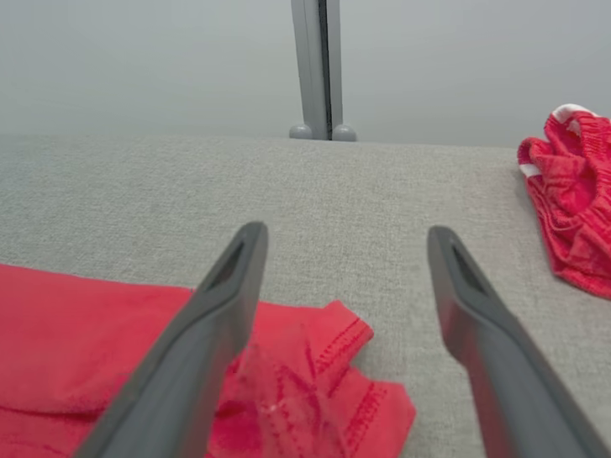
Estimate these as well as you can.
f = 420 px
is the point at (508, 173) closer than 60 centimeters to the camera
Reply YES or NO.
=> YES
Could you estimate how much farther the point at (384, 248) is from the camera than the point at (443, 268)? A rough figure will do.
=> About 14 centimeters.
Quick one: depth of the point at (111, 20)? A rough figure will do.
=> About 63 centimeters from the camera.
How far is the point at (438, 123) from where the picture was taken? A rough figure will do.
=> I'd say 61 centimeters.
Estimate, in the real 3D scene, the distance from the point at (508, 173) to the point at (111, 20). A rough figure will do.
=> roughly 62 centimeters
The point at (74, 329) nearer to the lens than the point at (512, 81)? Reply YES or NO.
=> YES
